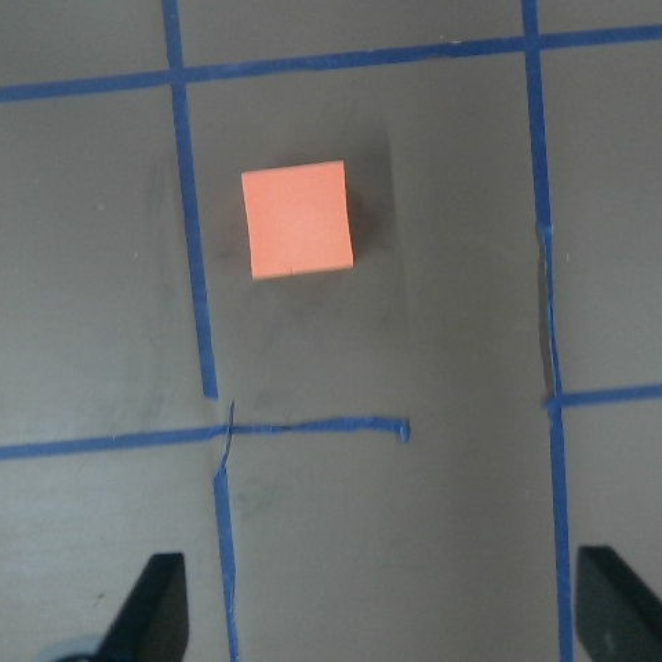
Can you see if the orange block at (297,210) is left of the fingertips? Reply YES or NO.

YES.

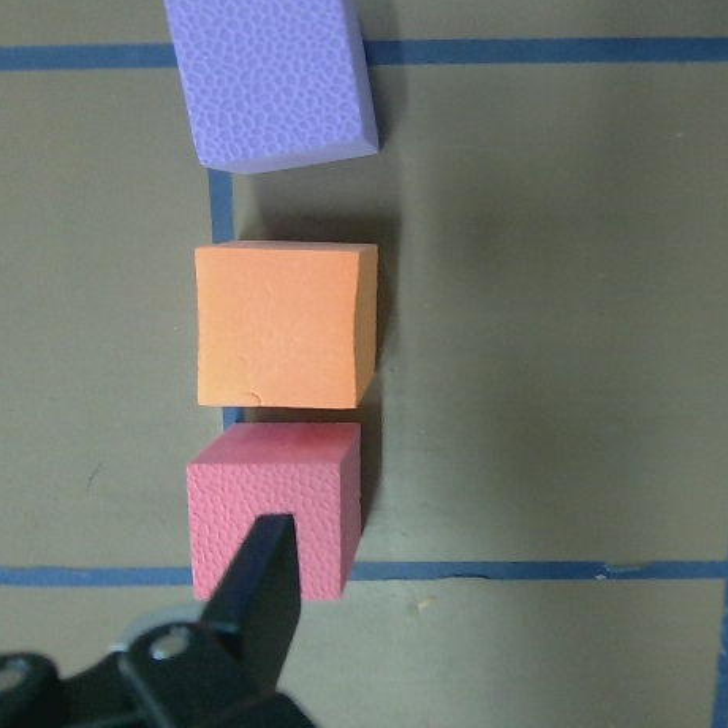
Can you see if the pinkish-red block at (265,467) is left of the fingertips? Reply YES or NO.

YES.

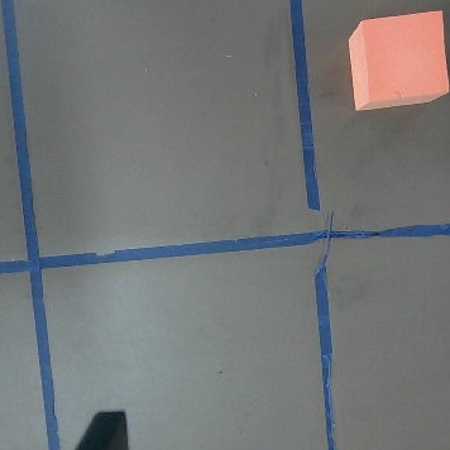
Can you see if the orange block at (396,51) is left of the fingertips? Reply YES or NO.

NO.

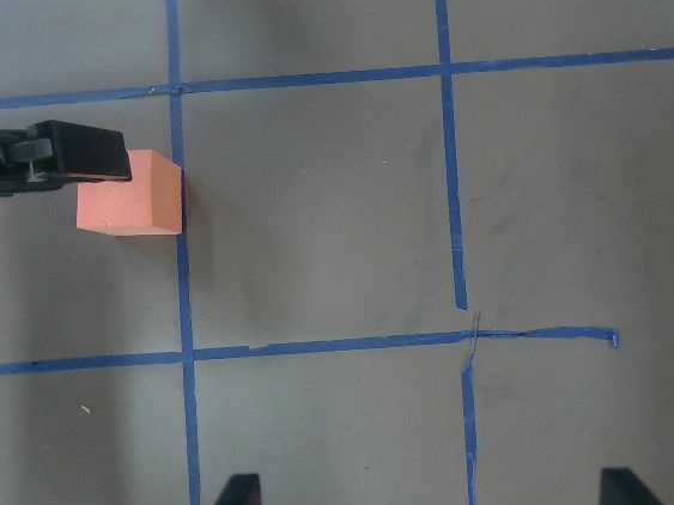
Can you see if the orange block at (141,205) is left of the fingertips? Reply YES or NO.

YES.

